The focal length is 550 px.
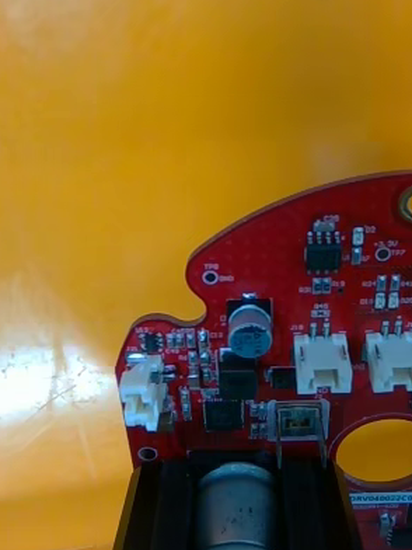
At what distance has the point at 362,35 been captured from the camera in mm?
170

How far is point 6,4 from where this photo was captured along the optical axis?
158 mm

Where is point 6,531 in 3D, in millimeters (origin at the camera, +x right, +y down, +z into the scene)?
(-89, 114, 264)

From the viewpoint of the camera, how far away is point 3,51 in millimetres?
165

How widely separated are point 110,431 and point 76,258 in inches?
3.24

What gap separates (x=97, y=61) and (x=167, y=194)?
0.163 feet

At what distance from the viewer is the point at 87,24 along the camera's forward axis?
0.16 metres

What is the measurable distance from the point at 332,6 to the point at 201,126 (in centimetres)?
5.7

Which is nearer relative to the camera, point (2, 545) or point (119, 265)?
point (119, 265)

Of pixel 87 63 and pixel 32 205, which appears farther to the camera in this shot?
pixel 32 205

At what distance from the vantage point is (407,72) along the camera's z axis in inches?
6.99

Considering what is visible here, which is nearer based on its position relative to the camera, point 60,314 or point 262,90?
point 262,90

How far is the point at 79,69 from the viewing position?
6.65 inches

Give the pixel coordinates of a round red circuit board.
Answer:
(380, 345)

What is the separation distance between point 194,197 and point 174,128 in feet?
0.08

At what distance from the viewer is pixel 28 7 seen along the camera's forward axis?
0.16 m

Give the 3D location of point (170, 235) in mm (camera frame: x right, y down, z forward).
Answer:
(-13, -15, 200)

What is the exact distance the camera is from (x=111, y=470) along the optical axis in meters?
0.25
